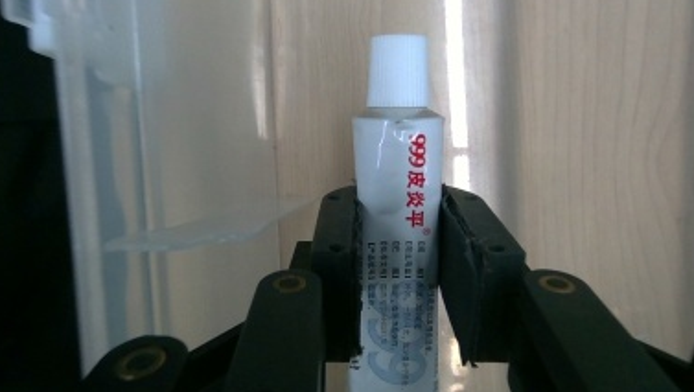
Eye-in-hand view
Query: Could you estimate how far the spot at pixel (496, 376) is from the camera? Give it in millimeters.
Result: around 161 mm
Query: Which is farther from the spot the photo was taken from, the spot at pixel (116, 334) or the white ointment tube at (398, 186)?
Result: the spot at pixel (116, 334)
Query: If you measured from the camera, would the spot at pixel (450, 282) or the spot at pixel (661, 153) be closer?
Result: the spot at pixel (450, 282)
